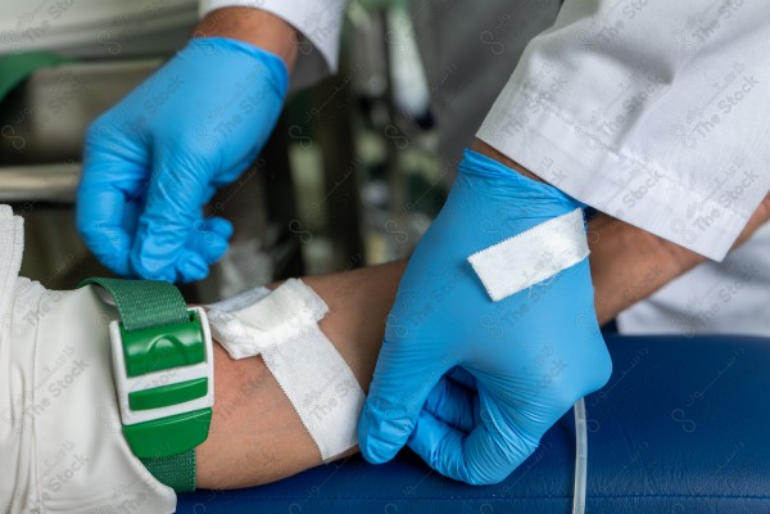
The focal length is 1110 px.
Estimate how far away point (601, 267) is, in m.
0.614
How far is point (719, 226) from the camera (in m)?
0.539
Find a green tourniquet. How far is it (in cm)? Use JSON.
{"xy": [153, 352], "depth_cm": 47.4}
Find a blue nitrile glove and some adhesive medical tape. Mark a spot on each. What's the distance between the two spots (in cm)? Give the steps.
Blue nitrile glove: at (484, 336), depth ≈ 51.6 cm
Adhesive medical tape: at (295, 359), depth ≈ 54.2 cm
Offset in the image plane ≈ 9.1 cm
Depth offset = 54.2 − 51.6 = 2.6 cm
Straight-line distance = √(offset in the image plane² + depth offset²) = √(9.1² + 2.6²) = 9.5 cm
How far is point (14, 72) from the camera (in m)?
0.744
